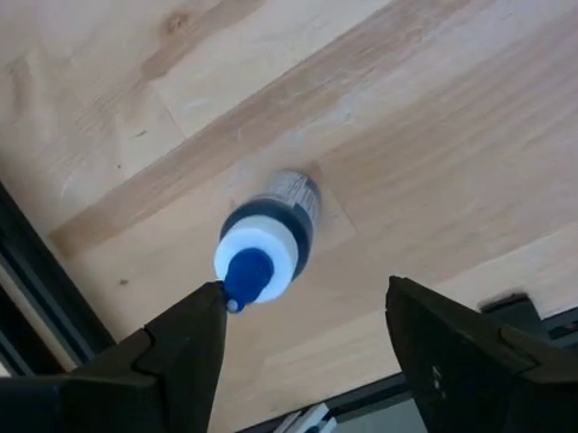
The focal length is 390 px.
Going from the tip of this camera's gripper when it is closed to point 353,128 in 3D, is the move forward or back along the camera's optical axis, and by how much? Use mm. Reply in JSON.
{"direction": "forward", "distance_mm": 95}

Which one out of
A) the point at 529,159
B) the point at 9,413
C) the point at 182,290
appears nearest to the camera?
the point at 9,413

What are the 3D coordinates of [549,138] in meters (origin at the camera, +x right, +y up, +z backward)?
(0.126, 0.038, -0.195)

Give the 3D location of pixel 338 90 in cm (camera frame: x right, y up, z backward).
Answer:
(2.5, 6.4, -20.1)

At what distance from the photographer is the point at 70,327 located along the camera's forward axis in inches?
9.54

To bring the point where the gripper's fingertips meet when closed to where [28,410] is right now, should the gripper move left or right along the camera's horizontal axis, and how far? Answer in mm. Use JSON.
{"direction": "left", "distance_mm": 28}

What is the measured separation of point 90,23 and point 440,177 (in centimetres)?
20.6

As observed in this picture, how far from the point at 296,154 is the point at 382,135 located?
0.045 meters

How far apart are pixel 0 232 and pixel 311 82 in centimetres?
20.9

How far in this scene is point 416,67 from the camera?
19.4 cm

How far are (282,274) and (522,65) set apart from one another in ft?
0.512

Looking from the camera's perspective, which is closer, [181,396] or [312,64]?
[181,396]

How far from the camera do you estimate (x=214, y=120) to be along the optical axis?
8.40 inches

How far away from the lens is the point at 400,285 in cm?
10.1

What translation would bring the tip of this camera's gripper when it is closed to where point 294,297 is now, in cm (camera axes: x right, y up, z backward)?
(-0.1, -2.9, -12.6)

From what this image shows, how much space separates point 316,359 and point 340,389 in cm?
2.6

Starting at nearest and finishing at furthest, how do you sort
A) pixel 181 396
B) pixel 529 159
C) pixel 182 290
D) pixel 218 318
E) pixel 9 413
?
pixel 9 413 → pixel 181 396 → pixel 218 318 → pixel 529 159 → pixel 182 290

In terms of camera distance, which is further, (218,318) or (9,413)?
(218,318)

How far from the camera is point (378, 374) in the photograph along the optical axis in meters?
0.242

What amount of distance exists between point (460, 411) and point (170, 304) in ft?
0.681

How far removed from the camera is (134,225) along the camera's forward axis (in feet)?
0.778

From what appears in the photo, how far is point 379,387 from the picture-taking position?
0.244 metres

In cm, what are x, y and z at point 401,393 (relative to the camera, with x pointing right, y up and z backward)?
(6.9, -11.0, -24.3)

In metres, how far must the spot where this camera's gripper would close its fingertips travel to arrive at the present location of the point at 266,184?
0.117

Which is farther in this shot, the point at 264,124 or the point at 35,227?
the point at 35,227

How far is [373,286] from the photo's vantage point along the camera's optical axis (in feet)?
0.746

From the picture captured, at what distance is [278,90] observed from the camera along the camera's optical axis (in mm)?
205
